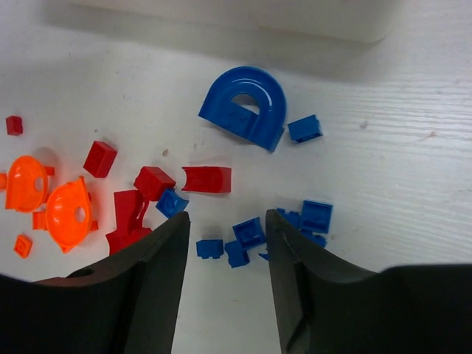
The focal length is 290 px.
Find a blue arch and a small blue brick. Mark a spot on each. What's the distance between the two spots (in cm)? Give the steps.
Blue arch: at (262, 128), depth ≈ 16.8 cm
Small blue brick: at (305, 129), depth ≈ 15.5 cm
Offset across the image ≈ 2.2 cm
Depth offset = 16.8 − 15.5 = 1.3 cm
Total distance = √(offset across the image² + depth offset²) = √(2.2² + 1.3²) = 2.6 cm
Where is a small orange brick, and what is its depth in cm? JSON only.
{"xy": [23, 243], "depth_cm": 26.0}
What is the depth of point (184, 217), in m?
0.135
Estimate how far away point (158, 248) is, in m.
0.094
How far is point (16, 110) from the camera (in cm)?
26.9
